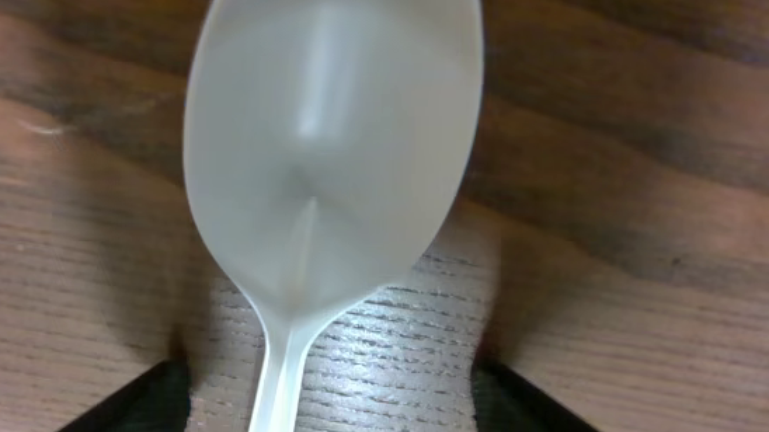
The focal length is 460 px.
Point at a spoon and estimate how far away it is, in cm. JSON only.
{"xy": [338, 70], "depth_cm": 5.8}
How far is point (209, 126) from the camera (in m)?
0.06
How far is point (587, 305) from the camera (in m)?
0.09
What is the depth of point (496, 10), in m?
0.06
